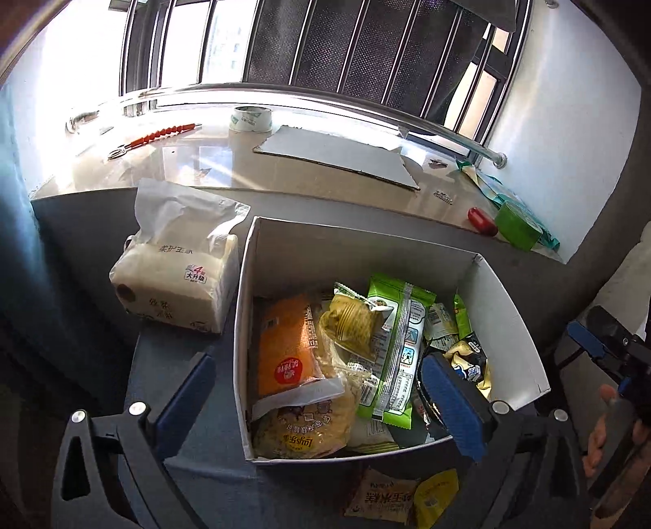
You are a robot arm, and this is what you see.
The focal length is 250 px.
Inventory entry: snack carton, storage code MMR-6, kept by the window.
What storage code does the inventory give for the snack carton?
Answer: The storage code is MMR-6.
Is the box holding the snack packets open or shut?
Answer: It is open, with the packets inside showing.
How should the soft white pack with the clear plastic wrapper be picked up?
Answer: Grip it gently around its sides so the soft contents aren't crushed and the wrapper doesn't tear.
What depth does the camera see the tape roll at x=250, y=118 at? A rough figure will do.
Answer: about 410 mm
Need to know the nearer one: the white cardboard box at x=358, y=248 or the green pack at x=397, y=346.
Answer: the green pack
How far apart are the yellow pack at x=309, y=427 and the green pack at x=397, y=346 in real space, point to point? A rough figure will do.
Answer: about 111 mm
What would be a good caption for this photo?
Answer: A box of packaged snacks sits below a curved windowsill, with gripper jaws in the foreground.
